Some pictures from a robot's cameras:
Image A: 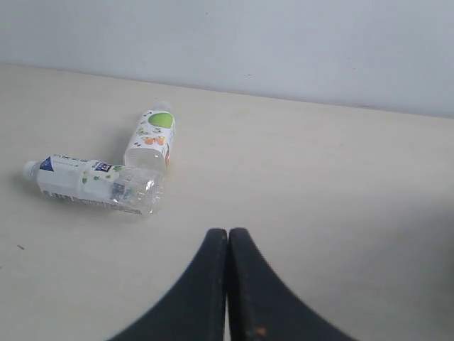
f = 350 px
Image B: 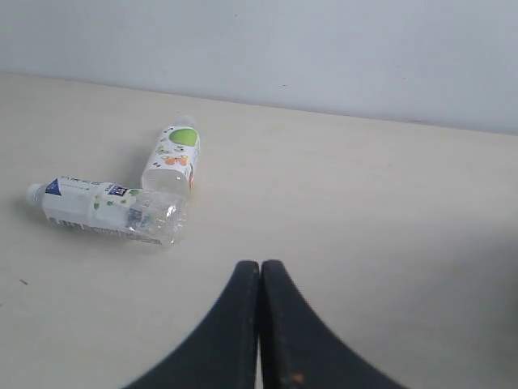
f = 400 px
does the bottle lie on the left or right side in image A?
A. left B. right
A

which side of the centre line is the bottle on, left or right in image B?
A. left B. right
A

